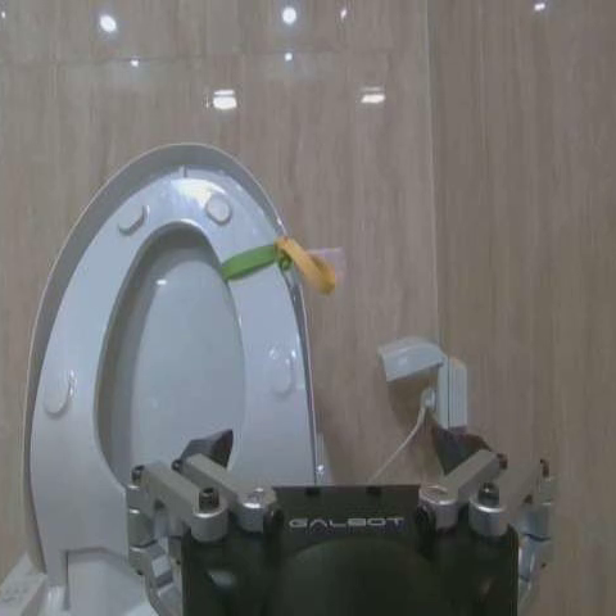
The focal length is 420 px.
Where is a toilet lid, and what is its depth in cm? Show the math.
Location: (155, 356)
Opposite edges: (29, 366), (305, 341)
Span in pixels = sqrt((305 - 29)**2 + (366 - 341)**2) = 277 px
Physical span ~ 37.7 cm
Distance from the camera = focal length * physical span / span in pixels = 420 * 37.7 / 277 = 57.2 cm
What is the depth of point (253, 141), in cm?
90.1
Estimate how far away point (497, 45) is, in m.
0.626
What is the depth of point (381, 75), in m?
0.910
